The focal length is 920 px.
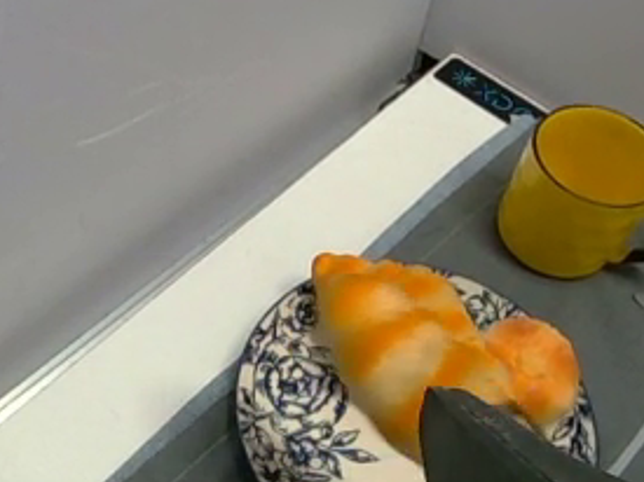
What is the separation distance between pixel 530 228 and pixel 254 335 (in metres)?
0.20

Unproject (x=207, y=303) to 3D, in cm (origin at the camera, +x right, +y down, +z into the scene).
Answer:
(-7.5, 4.1, 59.5)

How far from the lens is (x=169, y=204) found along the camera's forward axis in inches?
23.87

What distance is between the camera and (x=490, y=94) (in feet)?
2.52

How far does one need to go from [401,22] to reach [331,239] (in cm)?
20.2

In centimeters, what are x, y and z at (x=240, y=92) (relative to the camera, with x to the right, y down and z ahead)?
(-5.4, -9.5, 59.5)

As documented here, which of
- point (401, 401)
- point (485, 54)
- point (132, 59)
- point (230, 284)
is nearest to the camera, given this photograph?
point (132, 59)

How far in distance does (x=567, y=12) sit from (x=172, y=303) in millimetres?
363

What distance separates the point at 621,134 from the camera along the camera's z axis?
63.7 cm

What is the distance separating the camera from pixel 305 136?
2.378 feet

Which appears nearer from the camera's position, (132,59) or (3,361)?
(132,59)

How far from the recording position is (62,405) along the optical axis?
1.749 feet

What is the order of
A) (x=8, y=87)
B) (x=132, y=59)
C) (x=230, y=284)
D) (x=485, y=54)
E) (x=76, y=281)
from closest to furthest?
(x=8, y=87) → (x=132, y=59) → (x=76, y=281) → (x=230, y=284) → (x=485, y=54)

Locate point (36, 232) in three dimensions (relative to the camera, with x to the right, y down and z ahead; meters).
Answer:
(-0.158, -0.005, 0.496)

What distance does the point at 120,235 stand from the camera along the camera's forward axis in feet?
1.89

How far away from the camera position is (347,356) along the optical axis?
541 millimetres

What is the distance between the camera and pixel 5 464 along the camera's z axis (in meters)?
0.50

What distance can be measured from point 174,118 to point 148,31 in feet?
0.26

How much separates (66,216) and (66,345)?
0.392 ft

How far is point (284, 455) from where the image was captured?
0.53 metres

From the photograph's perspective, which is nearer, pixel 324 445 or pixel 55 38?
pixel 55 38

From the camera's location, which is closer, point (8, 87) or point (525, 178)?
point (8, 87)
